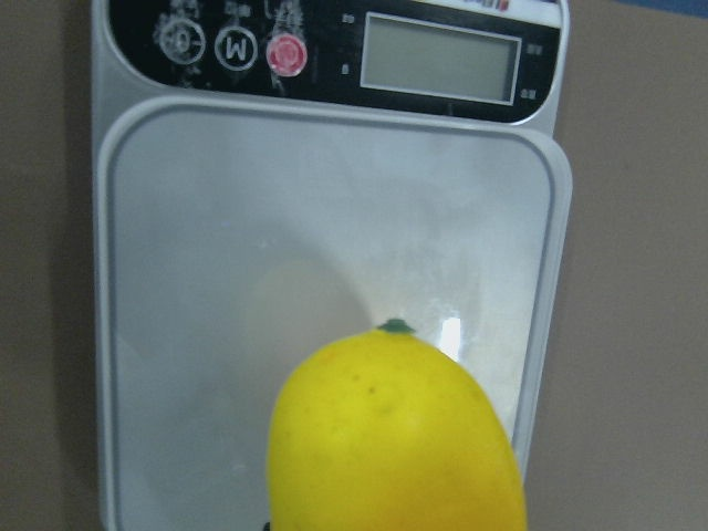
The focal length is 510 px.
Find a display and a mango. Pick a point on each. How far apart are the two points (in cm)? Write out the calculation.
Display: pixel (439, 55), depth ~ 15.8 cm
Mango: pixel (398, 444), depth ~ 11.9 cm
Gap in the image plane ~ 10.8 cm
Depth gap = 15.8 - 11.9 = 3.9 cm
Total distance = sqrt(gap in the image plane**2 + depth gap**2) = sqrt(10.8**2 + 3.9**2) = 11.5 cm
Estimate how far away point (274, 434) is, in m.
0.136
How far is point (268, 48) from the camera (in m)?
0.143
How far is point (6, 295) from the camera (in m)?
0.148
